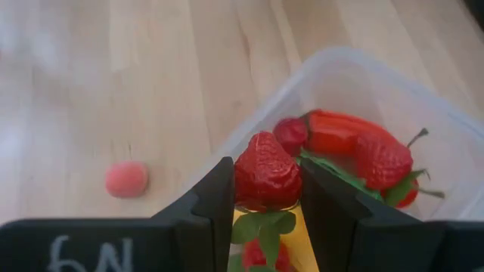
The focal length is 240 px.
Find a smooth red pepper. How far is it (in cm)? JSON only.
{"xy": [335, 128], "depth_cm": 16.5}
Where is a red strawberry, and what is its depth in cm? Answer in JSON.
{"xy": [268, 178], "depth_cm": 9.4}
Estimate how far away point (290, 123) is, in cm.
16.3
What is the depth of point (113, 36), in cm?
26.8
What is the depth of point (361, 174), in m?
0.15
